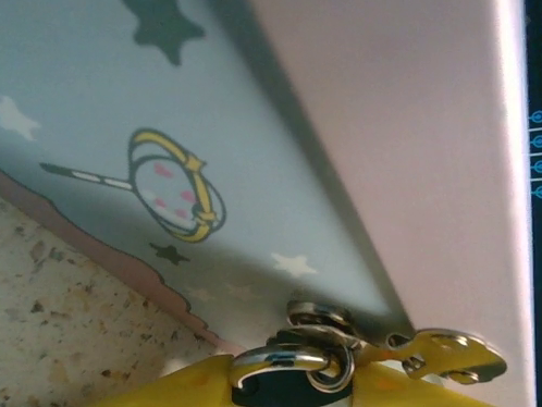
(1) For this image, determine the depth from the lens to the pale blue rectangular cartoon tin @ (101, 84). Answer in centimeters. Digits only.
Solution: 5
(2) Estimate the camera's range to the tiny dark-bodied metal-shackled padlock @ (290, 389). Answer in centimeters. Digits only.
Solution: 8
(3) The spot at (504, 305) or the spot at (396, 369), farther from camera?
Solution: spot at (396, 369)
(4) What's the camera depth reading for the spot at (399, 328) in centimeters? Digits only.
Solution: 7
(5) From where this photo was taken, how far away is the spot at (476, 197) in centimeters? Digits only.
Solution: 5
